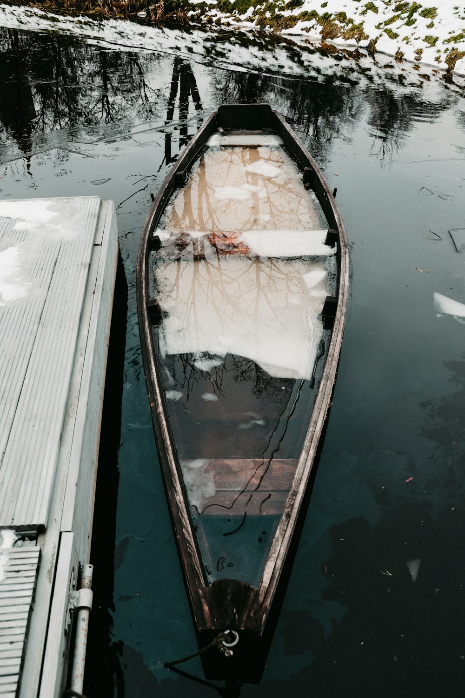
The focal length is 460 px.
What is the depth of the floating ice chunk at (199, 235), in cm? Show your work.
Opposite edges: (188, 232), (208, 233)
Physical span ~ 27.0 cm
Span in pixels = sqrt((208 - 188)**2 + (233 - 232)**2) = 20 px
Distance = focal length * physical span / span in pixels = 460 * 27.0 / 20 = 621.0 cm
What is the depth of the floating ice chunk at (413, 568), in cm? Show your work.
Opposite edges: (413, 559), (415, 581)
Physical span ~ 17.9 cm
Span in pixels = sqrt((415 - 413)**2 + (581 - 559)**2) = 22 px
Distance = focal length * physical span / span in pixels = 460 * 17.9 / 22 = 374.3 cm
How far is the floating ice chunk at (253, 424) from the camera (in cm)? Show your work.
Opposite edges: (238, 426), (264, 421)
Physical span ~ 24.0 cm
Span in pixels = sqrt((264 - 238)**2 + (426 - 421)**2) = 26 px
Distance = focal length * physical span / span in pixels = 460 * 24.0 / 26 = 424.6 cm
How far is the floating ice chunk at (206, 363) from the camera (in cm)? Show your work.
Opposite edges: (193, 358), (224, 361)
Physical span ~ 31.0 cm
Span in pixels = sqrt((224 - 193)**2 + (361 - 358)**2) = 31 px
Distance = focal length * physical span / span in pixels = 460 * 31.0 / 31 = 460.0 cm
